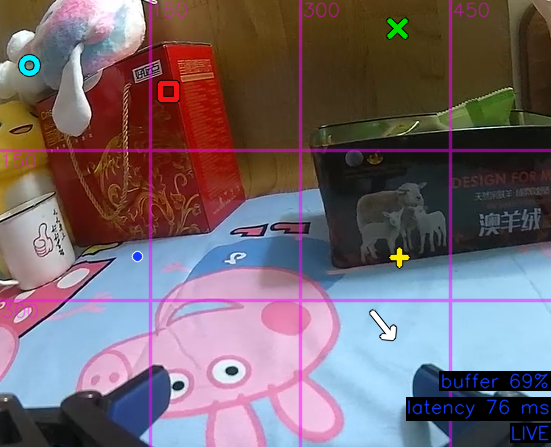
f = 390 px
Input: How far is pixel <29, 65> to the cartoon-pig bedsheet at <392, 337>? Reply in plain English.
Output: Just about 48.5 cm.
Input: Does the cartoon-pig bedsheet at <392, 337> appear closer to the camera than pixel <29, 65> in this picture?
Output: Yep.
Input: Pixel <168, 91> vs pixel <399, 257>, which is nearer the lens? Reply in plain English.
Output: Looks like pixel <399, 257>.
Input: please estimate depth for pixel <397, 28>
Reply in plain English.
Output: Approximately 40.8 cm.
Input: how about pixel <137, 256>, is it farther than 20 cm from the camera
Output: Yep.
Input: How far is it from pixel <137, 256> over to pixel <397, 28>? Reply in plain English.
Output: Looks like 39.2 cm.
